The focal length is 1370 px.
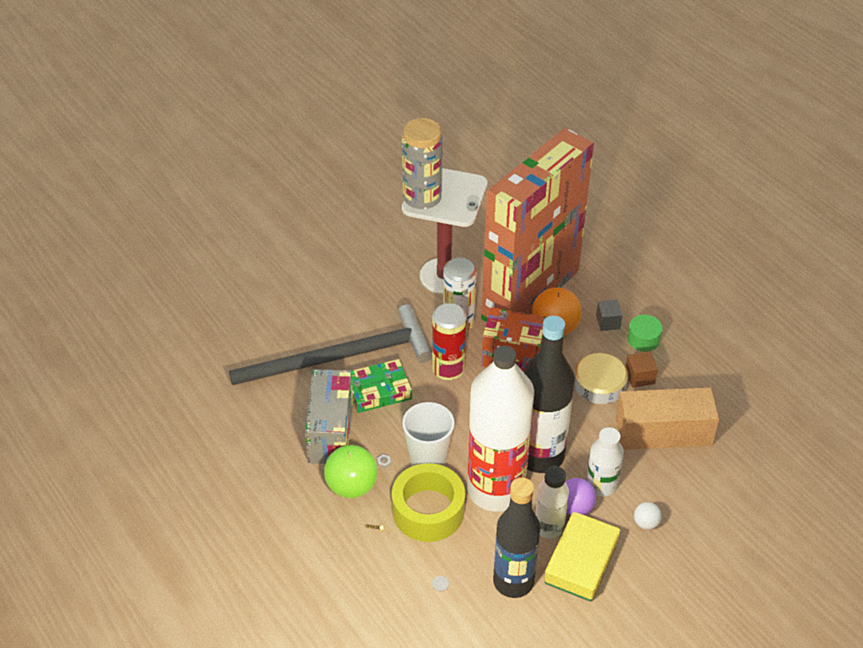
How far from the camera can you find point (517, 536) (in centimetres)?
184.3

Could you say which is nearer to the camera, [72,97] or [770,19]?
[72,97]

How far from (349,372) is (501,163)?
643 mm

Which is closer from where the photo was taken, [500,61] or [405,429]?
[405,429]

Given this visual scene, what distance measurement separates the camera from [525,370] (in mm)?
1982

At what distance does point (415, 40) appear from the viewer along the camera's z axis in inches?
111.46

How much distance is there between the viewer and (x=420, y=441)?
6.621 ft

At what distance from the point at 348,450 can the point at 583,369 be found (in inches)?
16.36

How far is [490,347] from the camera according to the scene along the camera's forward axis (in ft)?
7.221

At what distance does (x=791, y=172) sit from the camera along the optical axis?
2563 mm

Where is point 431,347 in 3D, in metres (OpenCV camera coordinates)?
(0.001, 0.038, 2.270)

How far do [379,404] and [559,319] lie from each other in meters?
0.399

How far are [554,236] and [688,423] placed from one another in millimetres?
380

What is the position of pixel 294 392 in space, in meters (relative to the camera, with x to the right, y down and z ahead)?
(-0.221, 0.111, 2.204)

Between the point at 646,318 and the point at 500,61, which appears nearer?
the point at 646,318

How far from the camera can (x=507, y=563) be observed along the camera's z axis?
189.0 cm

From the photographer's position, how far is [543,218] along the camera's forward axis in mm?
2163
